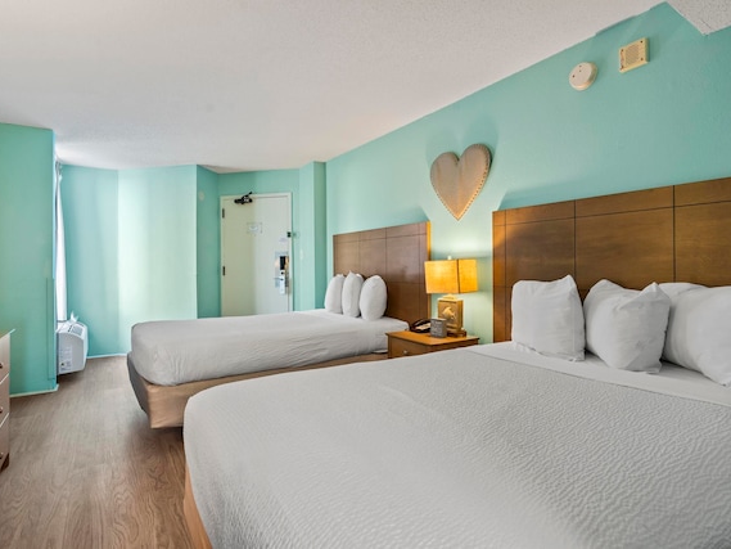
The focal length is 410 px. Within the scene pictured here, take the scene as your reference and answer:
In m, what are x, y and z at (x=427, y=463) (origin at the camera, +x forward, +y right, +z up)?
(0.92, 0.14, -0.42)

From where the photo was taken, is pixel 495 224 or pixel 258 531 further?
pixel 495 224

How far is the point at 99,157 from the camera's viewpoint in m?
4.62

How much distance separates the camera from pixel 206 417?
1353 mm

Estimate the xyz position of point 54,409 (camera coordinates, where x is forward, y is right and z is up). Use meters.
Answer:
(3.34, -2.57, -1.11)

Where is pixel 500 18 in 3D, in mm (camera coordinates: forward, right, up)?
(2148, 708, 1344)

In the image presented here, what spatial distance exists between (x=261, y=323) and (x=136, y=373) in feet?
3.24

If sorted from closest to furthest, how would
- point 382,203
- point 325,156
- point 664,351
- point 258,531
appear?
point 258,531
point 664,351
point 382,203
point 325,156

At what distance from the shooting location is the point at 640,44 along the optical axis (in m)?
2.13

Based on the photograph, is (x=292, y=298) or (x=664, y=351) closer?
(x=664, y=351)

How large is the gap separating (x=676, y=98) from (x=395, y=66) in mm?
1550

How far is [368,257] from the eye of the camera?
4.20 meters

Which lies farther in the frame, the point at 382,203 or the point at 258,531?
the point at 382,203

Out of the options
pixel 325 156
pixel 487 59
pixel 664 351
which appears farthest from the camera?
pixel 325 156

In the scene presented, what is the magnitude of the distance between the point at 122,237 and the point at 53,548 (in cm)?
433

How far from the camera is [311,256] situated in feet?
16.7

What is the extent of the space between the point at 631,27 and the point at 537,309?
1577 millimetres

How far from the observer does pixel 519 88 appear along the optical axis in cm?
275

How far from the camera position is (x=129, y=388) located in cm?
392

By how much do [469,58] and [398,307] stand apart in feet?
6.86

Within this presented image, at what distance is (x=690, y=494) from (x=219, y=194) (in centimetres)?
569

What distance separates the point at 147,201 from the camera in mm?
5191

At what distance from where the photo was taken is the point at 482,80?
113 inches
